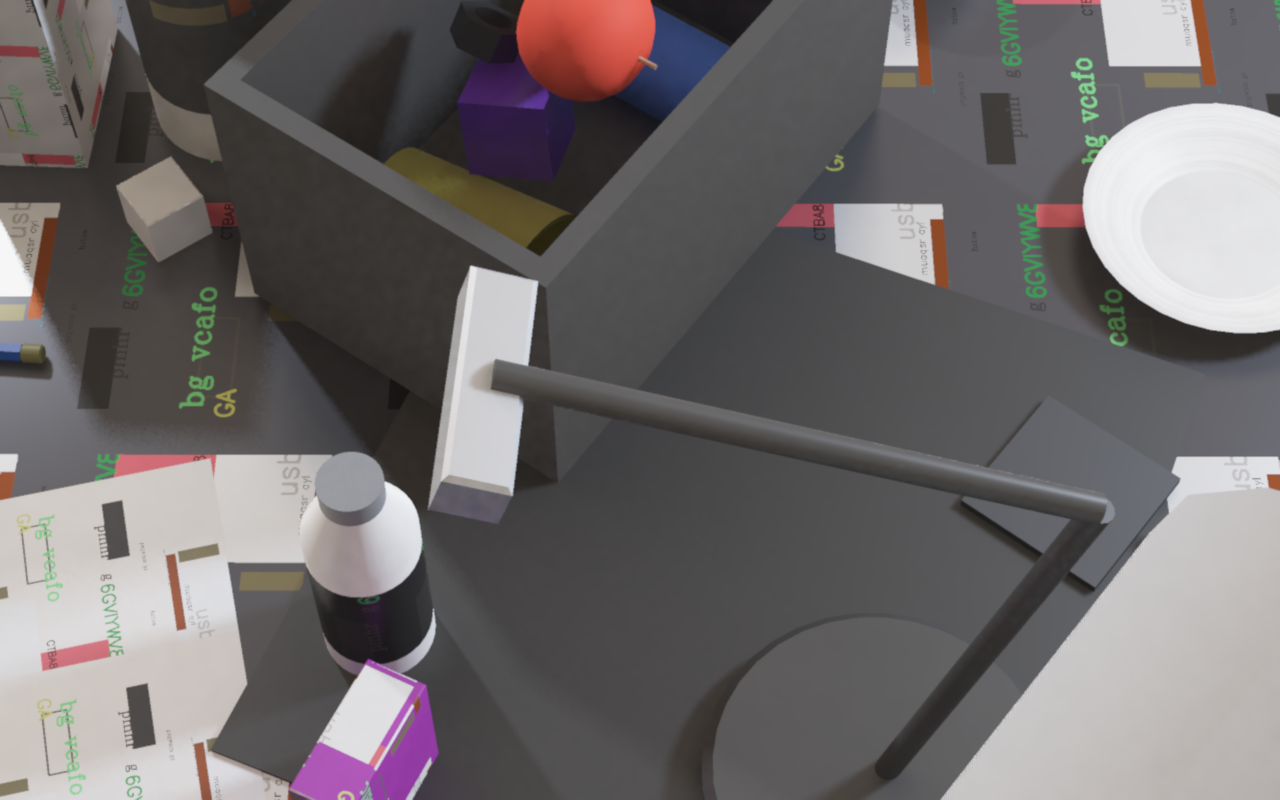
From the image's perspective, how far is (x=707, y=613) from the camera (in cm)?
114.8

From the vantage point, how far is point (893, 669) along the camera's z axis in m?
1.112

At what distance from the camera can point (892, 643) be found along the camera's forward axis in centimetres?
111.9

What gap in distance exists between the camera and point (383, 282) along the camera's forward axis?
3.749 feet

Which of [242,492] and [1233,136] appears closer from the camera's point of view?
[242,492]

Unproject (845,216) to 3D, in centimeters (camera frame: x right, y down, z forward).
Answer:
(11.1, -9.9, 127.9)

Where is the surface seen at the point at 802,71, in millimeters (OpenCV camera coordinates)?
(81, -164, 1183)

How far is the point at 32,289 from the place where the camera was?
1.255 m

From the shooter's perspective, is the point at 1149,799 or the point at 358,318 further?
the point at 358,318

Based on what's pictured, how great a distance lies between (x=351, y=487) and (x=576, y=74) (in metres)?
0.247

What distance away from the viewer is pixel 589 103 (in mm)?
1315

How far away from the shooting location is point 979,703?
110.2cm

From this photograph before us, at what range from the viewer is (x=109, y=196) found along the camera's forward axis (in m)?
1.288

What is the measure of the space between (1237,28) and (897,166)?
0.223 m

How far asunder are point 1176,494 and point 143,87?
23.96 inches

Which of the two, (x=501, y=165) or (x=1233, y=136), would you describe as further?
(x=1233, y=136)

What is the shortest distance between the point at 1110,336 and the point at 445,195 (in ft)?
1.161
